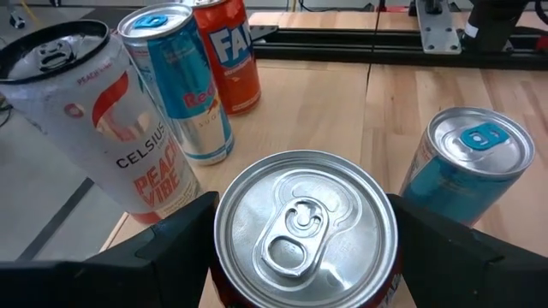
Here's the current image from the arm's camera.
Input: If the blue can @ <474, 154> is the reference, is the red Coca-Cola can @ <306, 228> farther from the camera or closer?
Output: closer
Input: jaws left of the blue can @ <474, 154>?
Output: Yes.
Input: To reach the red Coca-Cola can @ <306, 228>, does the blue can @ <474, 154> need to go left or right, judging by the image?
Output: left
